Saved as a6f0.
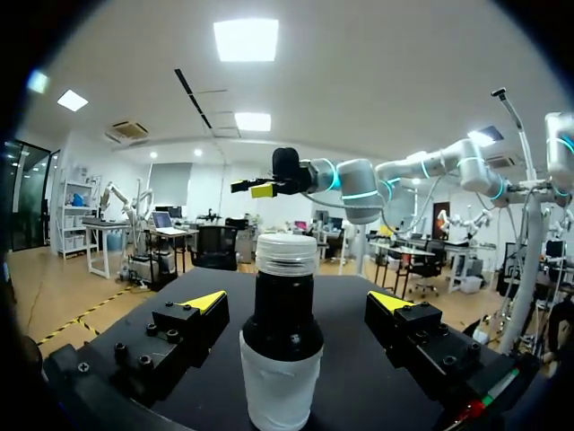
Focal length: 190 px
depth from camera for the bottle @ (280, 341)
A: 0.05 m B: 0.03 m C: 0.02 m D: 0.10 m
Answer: D
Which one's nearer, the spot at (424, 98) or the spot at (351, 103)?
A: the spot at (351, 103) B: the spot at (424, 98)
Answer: B
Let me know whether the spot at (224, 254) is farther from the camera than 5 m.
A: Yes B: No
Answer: B
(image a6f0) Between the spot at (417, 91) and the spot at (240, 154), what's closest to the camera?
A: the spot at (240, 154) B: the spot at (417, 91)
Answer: B
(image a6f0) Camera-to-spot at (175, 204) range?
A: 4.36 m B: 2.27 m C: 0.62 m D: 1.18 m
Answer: A
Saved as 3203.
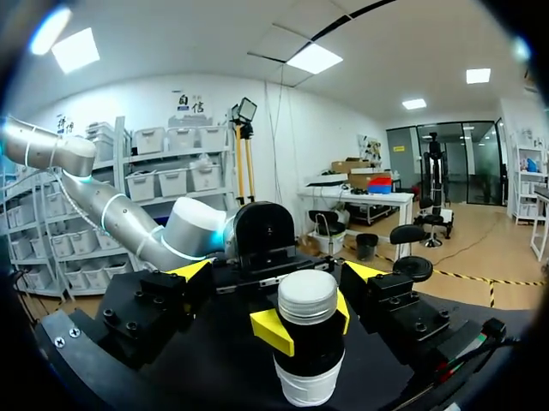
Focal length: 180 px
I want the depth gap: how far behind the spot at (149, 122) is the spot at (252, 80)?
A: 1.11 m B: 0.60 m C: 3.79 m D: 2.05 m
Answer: B
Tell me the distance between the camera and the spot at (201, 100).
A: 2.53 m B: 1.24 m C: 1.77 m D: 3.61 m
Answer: C
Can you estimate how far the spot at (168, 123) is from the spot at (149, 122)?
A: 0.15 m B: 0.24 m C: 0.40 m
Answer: B
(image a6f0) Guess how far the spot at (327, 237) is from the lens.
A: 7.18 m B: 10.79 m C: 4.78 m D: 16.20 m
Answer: C
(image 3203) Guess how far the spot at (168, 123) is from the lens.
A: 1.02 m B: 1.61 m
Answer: B
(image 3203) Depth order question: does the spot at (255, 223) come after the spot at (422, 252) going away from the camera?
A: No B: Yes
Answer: A
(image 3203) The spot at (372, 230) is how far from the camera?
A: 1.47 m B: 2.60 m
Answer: B
